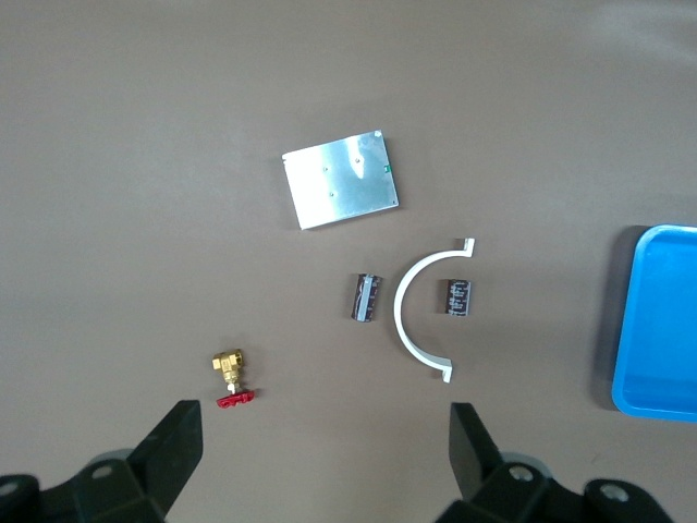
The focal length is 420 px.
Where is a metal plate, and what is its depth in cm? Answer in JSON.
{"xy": [340, 180], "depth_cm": 54.2}
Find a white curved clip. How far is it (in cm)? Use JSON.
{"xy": [437, 362], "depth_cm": 57.9}
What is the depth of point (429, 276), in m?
0.589
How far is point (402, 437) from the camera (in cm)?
61.3
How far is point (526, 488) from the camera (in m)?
0.098
